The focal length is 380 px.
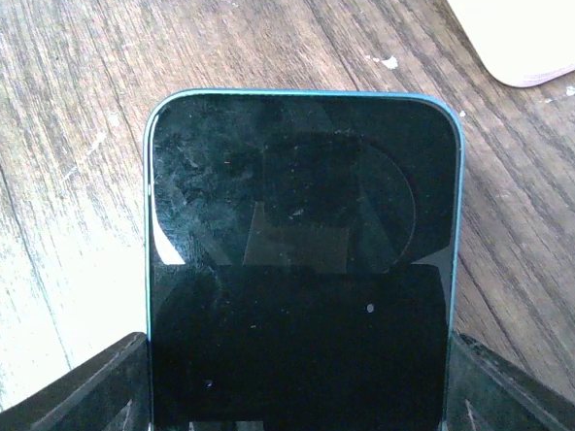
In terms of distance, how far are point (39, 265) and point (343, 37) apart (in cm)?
14.5

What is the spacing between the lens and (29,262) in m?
0.140

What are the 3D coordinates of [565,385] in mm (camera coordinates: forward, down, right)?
(118, 54, 89)

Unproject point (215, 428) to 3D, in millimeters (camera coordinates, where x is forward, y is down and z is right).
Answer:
(87, 50, -17)

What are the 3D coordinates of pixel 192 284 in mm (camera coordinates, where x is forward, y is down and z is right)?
(85, 16, -21)

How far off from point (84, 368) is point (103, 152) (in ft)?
0.318

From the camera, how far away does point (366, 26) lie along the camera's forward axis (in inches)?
5.90

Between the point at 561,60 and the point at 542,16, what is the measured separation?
20 millimetres

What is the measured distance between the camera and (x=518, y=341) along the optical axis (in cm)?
12.1

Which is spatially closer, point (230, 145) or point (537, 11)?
point (230, 145)

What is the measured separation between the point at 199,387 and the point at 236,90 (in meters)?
0.067

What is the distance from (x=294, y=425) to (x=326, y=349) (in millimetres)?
20

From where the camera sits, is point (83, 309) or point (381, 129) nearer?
point (381, 129)

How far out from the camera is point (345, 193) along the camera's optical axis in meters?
0.083

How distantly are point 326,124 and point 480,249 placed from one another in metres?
0.080

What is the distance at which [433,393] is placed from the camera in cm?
8.7

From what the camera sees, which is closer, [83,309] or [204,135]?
[204,135]

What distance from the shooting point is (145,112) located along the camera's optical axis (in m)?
0.149

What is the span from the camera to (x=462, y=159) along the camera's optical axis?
3.30 inches

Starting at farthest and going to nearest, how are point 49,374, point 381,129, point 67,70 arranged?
point 67,70, point 49,374, point 381,129

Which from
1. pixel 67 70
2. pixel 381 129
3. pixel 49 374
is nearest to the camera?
pixel 381 129

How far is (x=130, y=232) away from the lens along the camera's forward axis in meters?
0.139

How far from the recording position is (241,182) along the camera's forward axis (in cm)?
8.3
